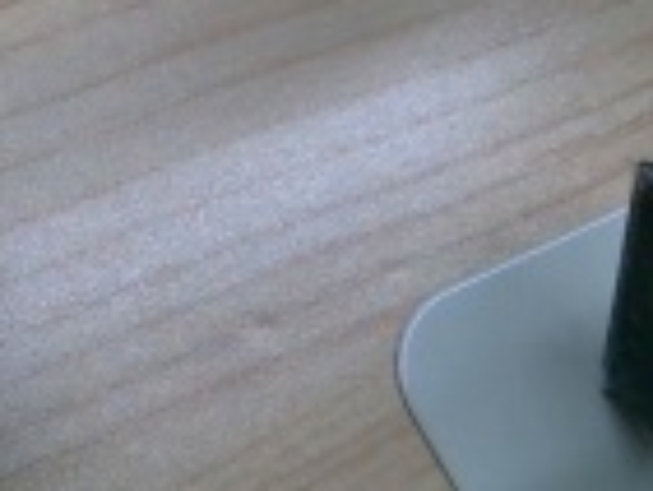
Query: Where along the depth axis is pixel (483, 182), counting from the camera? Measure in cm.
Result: 12.1
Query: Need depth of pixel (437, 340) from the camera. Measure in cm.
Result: 11.2
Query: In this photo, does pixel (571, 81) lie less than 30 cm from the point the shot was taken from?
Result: Yes.
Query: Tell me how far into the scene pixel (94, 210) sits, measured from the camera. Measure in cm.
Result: 11.1
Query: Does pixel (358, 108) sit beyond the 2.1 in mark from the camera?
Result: Yes.
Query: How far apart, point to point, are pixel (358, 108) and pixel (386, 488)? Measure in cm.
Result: 4.4
